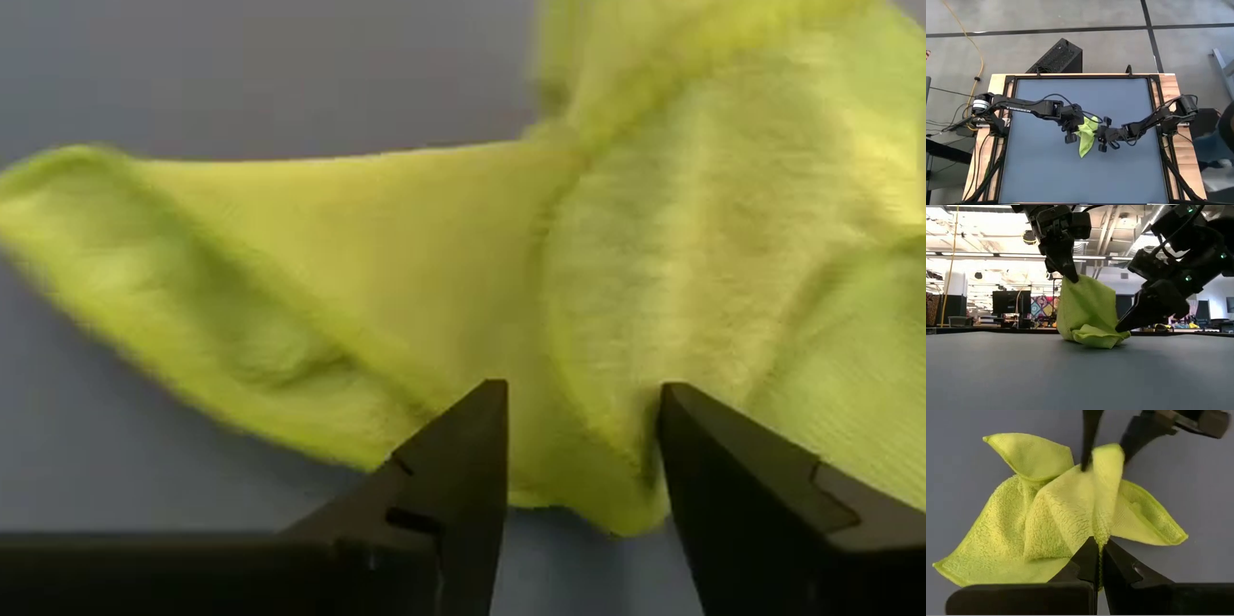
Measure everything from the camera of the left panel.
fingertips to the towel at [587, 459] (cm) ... 1.2
